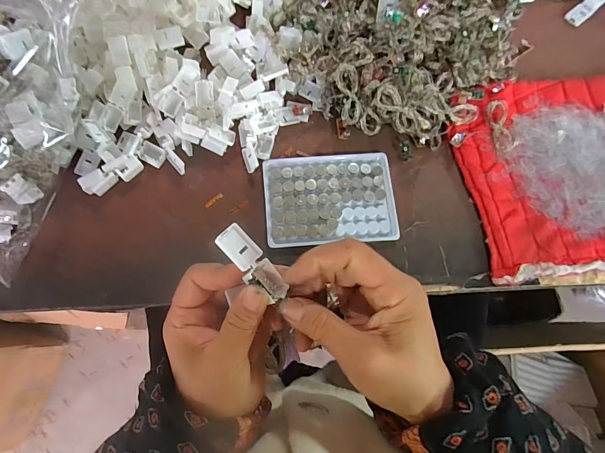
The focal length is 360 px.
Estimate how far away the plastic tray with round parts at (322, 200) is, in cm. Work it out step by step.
Edges: (264, 206), (394, 198)
True size: about 13.3 cm
Size in pixels = sqrt((394 - 264)^2 + (206 - 198)^2) = 130 px
Distance from the camera = focal length * true size / size in pixels = 360 * 13.3 / 130 = 36.8 cm
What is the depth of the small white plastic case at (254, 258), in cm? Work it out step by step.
Edges: (224, 229), (279, 301)
True size: about 5.8 cm
Size in pixels = sqrt((279 - 224)^2 + (301 - 229)^2) = 91 px
Distance from the camera = focal length * true size / size in pixels = 360 * 5.8 / 91 = 22.9 cm
